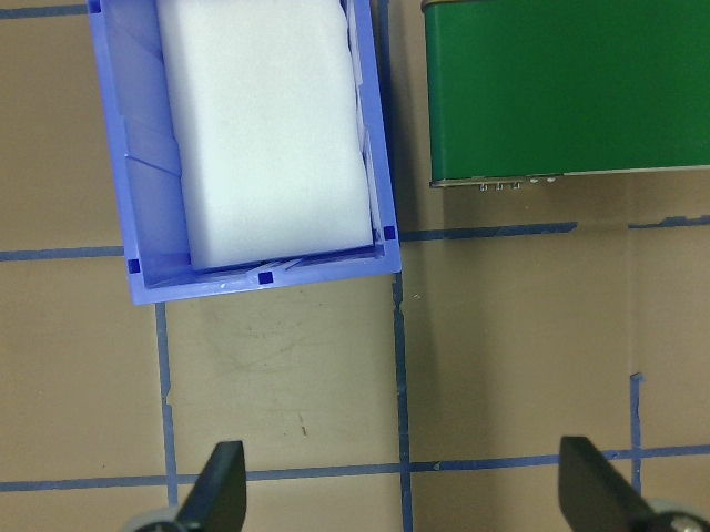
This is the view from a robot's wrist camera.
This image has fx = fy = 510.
How far is the spot at pixel (501,292) from me, looking through this camera, in inches? Round it. Format: JSON -> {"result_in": 20}
camera to the spot at pixel (342,216) distance pls
Give it in inches. Round it. Format: JSON -> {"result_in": 19}
How do the spot at pixel (149,413) and the spot at pixel (526,106) compare, which is closer to the camera? Format: JSON -> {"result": "spot at pixel (526,106)"}
Quick one: depth of the spot at pixel (272,380), in inches? Round it. Format: JSON -> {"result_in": 21}
Give the depth of the spot at pixel (74,436) relative to the camera. Give it in inches. Round it. Format: JSON -> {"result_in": 21}
distance the spot at pixel (342,216) and the spot at pixel (526,106)
Give it in inches. Round it. Format: JSON -> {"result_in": 7}
